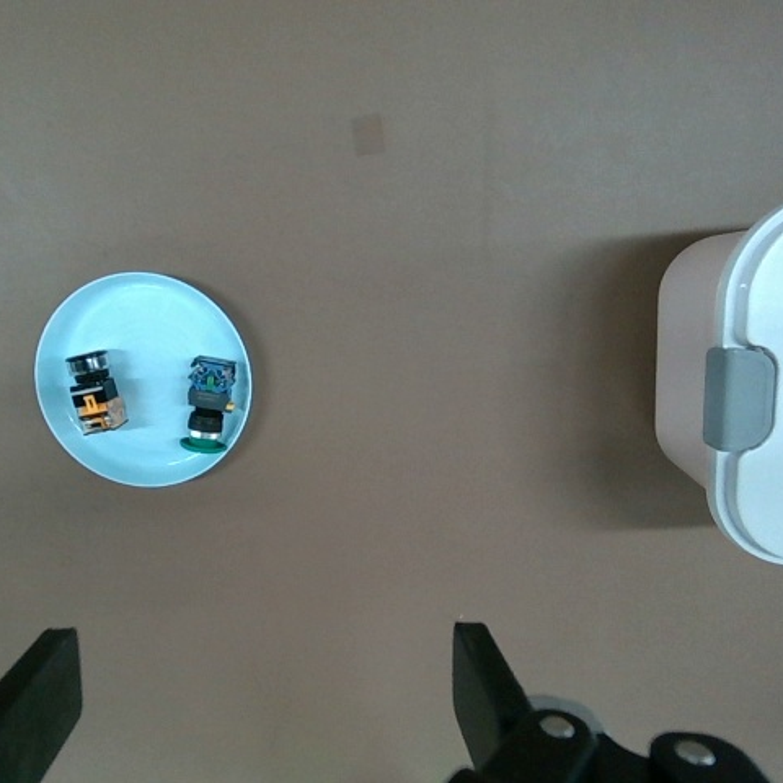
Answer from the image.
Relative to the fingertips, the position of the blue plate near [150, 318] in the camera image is higher.
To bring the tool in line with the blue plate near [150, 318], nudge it left.
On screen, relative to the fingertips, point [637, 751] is lower.
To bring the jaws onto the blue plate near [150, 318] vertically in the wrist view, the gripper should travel 0.097 m up.
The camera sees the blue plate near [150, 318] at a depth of 0.534 m.
